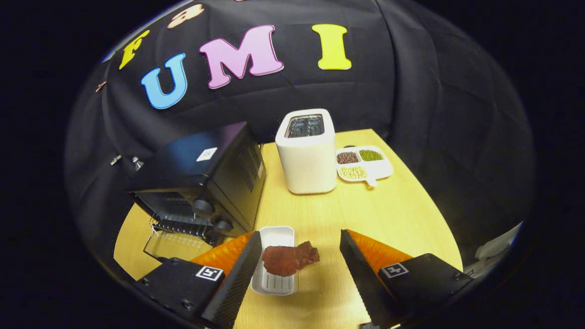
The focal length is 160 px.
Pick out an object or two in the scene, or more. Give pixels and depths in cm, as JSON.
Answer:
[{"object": "food", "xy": [290, 259], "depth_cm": 21.2}, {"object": "small white tray", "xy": [273, 282], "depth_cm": 19.8}, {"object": "white divided dish", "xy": [367, 168], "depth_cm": 38.4}, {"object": "oven", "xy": [203, 181], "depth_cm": 19.9}, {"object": "light wooden table", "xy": [402, 220], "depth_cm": 24.9}, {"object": "white toaster", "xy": [307, 152], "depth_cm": 30.0}]

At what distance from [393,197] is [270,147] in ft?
1.47

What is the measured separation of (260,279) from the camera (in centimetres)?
20.2

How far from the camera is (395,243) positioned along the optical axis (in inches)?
8.49

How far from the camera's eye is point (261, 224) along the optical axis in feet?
1.05

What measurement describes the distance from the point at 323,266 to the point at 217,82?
2.708 ft

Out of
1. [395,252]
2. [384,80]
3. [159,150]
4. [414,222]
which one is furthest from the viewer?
[384,80]

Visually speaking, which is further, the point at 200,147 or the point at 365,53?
the point at 365,53

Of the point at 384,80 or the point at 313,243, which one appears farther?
the point at 384,80

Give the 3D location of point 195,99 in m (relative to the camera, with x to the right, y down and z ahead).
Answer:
(-0.472, -0.363, 0.618)

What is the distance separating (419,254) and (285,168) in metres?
0.34

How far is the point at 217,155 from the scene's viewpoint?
24.8 centimetres

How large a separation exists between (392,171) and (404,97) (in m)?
0.56

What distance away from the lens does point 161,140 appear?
68.7 centimetres

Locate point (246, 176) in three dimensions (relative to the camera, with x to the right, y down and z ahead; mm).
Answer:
(-95, 27, 322)

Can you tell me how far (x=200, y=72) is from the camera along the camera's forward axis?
1.771ft

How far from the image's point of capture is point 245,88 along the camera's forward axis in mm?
626

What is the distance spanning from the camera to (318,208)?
336 millimetres
